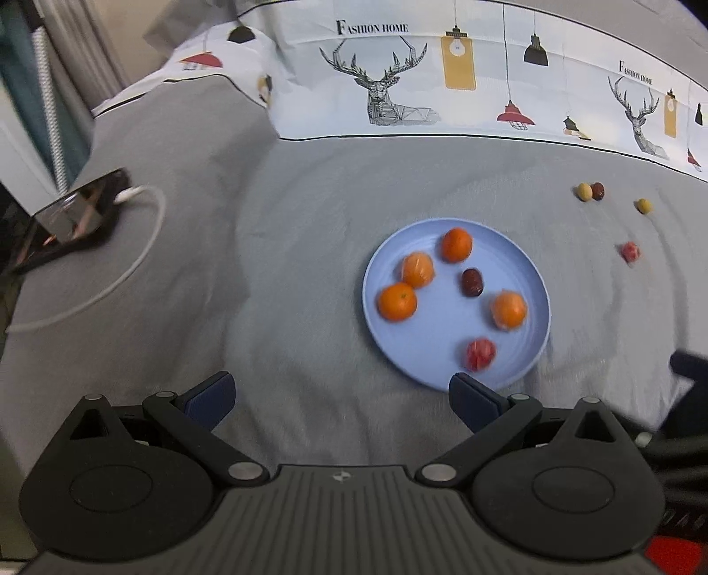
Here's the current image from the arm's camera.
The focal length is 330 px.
Question: How much farther away does the dark red date at (598, 191) sit than the red wrapped fruit at (480, 354), in inches?
Answer: The gap is 4.1 inches.

Question: Need depth of the printed pillow at (443, 75) from the camera. Answer in inches.
Answer: That's 19.0 inches.

Question: What depth does the camera see the surface at (277, 25) at, in inches?
Answer: I'd say 16.7 inches.

Question: For this image, determine the depth of the surface at (543, 347). Answer in inches.
Answer: It's roughly 10.9 inches from the lens.

Question: I need the actual distance from the red wrapped fruit at (480, 354) to the surface at (518, 249), not the on-screen one. Answer in inches.
Answer: Somewhere around 5.4 inches.

Question: Which of the two, the phone at (75, 217) or the light blue plate at (443, 358), is further from the camera?
Answer: The farther one is the light blue plate.

